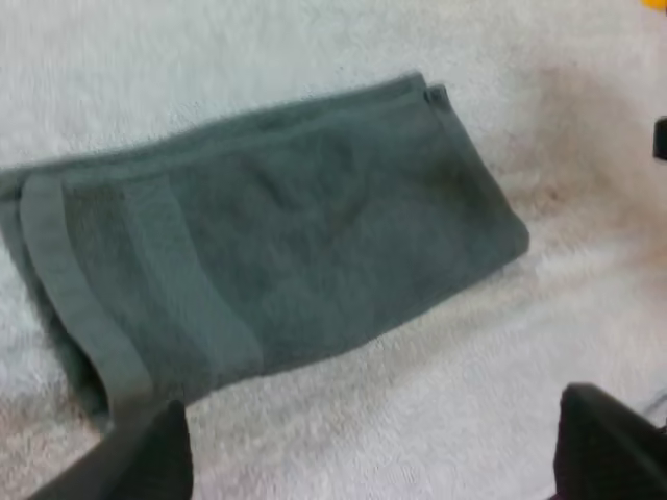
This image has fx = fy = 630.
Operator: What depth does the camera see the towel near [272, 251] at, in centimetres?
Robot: Estimated at 36.0 centimetres.
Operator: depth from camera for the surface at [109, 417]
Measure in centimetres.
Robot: I'd estimate 29.7 centimetres.
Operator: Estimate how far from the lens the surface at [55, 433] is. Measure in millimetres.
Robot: Estimated at 285 millimetres.
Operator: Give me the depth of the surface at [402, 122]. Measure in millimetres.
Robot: About 433 millimetres from the camera.
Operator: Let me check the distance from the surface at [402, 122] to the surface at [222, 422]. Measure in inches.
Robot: Estimated: 9.1 inches.
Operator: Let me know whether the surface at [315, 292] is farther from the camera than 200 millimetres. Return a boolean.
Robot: true
